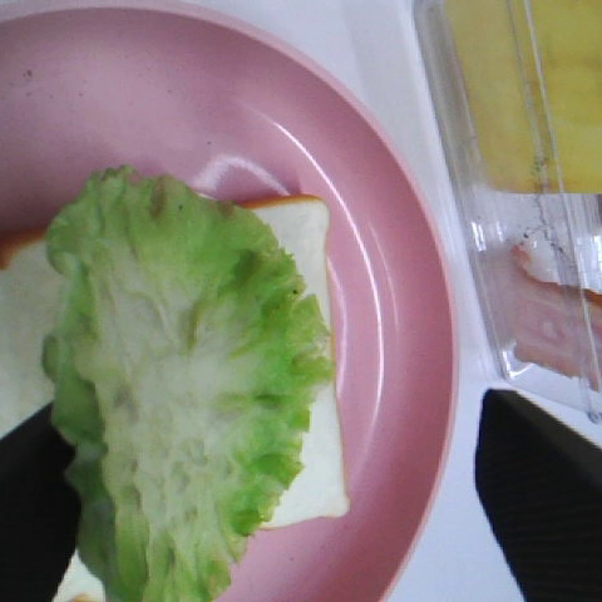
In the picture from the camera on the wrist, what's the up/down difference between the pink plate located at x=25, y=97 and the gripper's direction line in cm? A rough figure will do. up 6 cm
